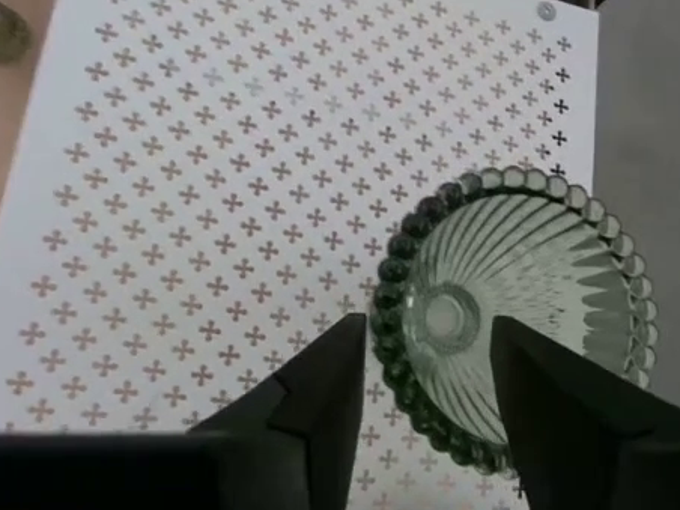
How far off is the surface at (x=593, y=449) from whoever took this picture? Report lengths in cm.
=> Approximately 6 cm
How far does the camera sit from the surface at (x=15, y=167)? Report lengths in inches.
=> Approximately 7 in
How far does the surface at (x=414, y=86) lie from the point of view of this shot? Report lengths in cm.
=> Approximately 21 cm
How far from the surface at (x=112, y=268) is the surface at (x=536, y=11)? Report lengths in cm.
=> Approximately 21 cm
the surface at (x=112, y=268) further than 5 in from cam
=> Yes
